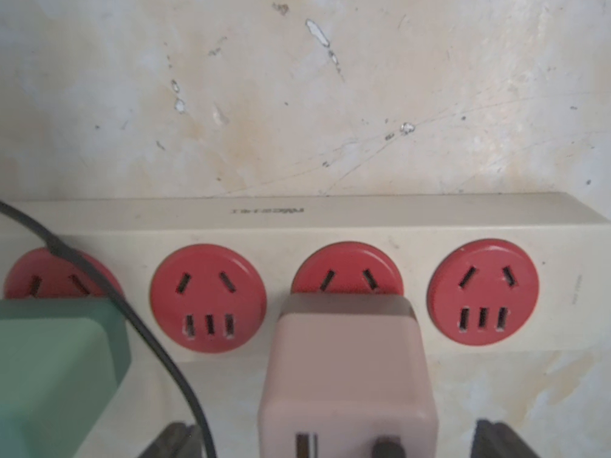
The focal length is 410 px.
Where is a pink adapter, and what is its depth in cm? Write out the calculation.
Position in the image: (345, 390)
Edge pixels: (263, 392), (432, 395)
Size in pixels = √((432 - 263)² + (395 - 392)²) = 169 px
Real size ≈ 3.7 cm
Depth = focal length × real size / size in pixels = 410 × 3.7 / 169 = 9.0 cm
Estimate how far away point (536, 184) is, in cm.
15.3
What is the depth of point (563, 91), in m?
0.143
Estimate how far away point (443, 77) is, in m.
0.140
